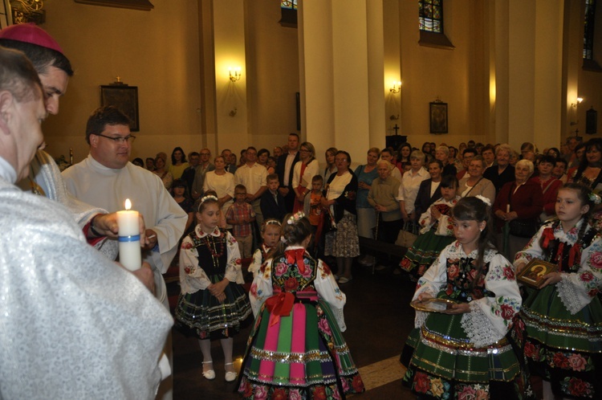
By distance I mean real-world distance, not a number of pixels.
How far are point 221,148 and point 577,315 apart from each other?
10.9 m

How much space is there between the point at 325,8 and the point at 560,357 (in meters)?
6.48

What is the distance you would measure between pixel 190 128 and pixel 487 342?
480 inches

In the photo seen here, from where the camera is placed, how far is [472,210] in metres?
3.47

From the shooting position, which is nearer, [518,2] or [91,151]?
[91,151]

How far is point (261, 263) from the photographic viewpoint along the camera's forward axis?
4512 millimetres

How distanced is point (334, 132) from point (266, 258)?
4.76 meters

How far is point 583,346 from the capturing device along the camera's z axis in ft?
11.8

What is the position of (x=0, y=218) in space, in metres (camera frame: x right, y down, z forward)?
(-0.61, 0.04, 1.06)

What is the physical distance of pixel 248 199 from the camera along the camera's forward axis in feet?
29.2

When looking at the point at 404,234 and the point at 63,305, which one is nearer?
the point at 63,305

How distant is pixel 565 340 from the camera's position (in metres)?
3.66

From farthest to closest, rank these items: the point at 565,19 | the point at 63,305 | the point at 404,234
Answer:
the point at 565,19
the point at 404,234
the point at 63,305

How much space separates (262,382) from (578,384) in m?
2.19

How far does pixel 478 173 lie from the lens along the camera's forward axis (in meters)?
6.66

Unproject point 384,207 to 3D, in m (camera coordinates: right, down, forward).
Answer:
(1.24, 0.11, 7.70)

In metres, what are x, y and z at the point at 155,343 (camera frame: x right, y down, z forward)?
(-0.34, 0.33, 1.22)

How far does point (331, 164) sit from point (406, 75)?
37.8 feet

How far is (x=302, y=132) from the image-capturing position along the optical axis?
347 inches

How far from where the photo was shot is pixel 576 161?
820cm

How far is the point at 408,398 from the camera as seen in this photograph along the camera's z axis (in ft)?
13.0

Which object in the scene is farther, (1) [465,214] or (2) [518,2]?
(2) [518,2]

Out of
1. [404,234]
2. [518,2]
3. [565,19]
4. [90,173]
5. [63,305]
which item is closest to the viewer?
[63,305]
